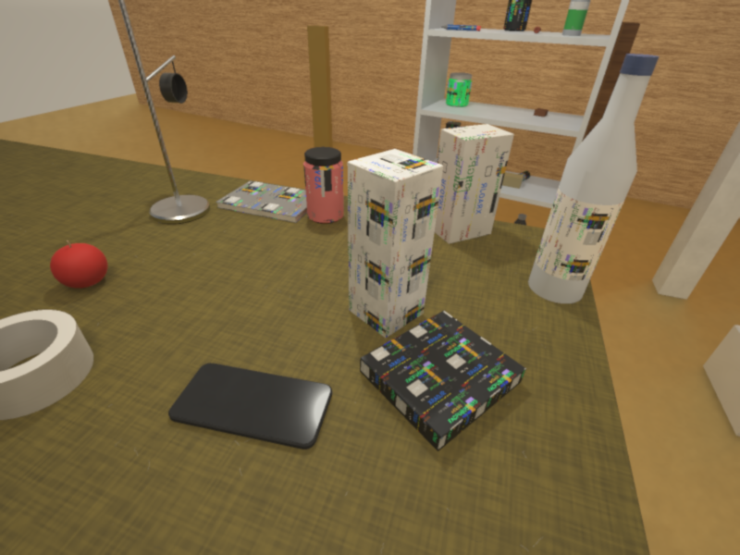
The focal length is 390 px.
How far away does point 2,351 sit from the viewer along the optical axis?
0.417 m

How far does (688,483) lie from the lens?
3.448ft

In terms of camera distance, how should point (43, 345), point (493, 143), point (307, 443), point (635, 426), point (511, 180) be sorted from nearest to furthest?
1. point (307, 443)
2. point (43, 345)
3. point (493, 143)
4. point (635, 426)
5. point (511, 180)

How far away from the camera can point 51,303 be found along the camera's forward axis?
517 mm

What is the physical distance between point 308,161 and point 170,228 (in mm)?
278

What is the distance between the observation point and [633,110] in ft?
1.369

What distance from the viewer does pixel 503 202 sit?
8.319 feet

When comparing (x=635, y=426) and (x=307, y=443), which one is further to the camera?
(x=635, y=426)

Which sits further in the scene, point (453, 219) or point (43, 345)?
point (453, 219)

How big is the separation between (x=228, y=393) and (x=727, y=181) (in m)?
1.866

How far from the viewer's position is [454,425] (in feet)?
1.164

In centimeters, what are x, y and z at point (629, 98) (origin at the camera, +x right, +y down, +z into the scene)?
(27.7, -19.1, 41.1)

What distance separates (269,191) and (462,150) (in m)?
0.417

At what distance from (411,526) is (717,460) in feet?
4.247

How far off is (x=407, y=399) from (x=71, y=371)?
13.69 inches

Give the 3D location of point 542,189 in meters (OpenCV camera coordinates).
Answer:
(0.639, -0.327, 1.430)

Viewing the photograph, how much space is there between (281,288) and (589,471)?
41.9cm

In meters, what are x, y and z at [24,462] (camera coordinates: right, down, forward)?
(-0.306, 0.164, 0.341)

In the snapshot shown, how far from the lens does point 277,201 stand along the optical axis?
30.30 inches

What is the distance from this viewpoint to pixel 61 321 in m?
0.421

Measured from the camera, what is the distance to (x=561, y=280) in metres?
0.525

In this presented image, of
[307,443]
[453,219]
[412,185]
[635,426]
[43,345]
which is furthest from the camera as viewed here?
[635,426]
